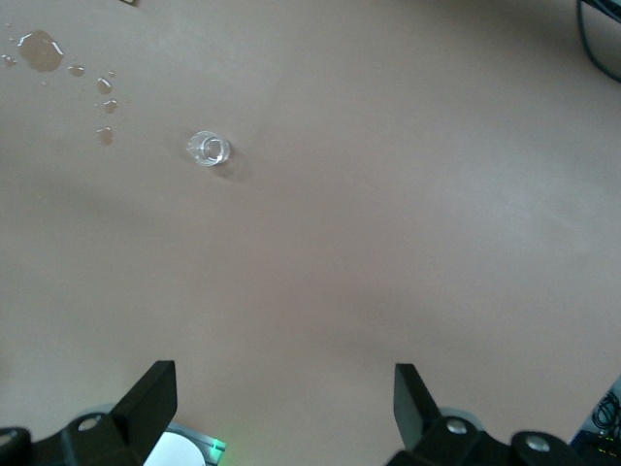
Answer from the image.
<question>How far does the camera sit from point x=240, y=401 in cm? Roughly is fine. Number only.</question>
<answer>68</answer>
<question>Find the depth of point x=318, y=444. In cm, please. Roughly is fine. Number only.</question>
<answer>69</answer>
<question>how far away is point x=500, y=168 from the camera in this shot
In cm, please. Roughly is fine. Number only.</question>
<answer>59</answer>
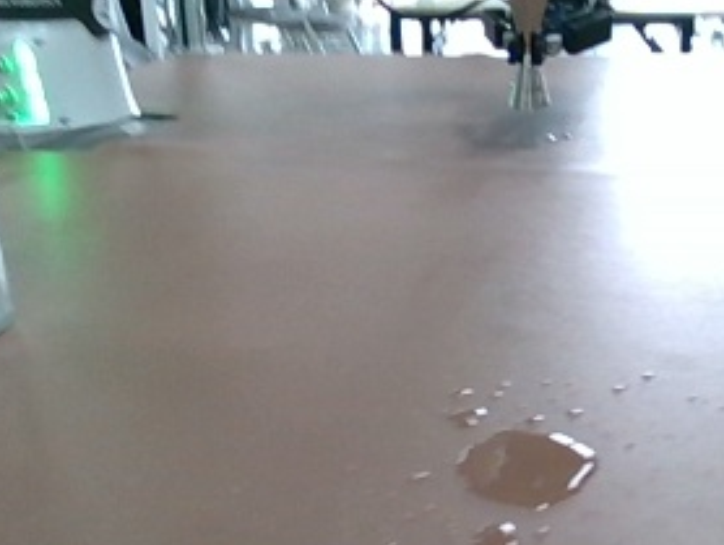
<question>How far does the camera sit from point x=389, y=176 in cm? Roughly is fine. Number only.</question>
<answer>88</answer>
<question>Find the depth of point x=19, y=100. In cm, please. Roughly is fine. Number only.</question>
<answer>105</answer>
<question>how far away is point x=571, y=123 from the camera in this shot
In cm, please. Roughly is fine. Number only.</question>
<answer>107</answer>
